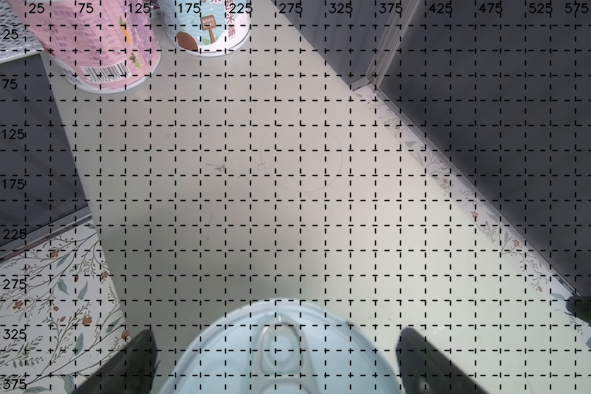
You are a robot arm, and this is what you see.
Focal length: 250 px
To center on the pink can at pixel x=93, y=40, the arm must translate left.
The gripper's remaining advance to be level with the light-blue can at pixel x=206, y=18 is 16.6 centimetres.
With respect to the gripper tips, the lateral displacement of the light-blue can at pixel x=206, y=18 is 5.0 centimetres left.
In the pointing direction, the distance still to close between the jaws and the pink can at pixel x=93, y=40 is 12.2 centimetres.
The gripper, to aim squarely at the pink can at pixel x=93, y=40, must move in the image up.
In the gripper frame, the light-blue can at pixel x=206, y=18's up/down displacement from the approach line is 12.1 centimetres up.
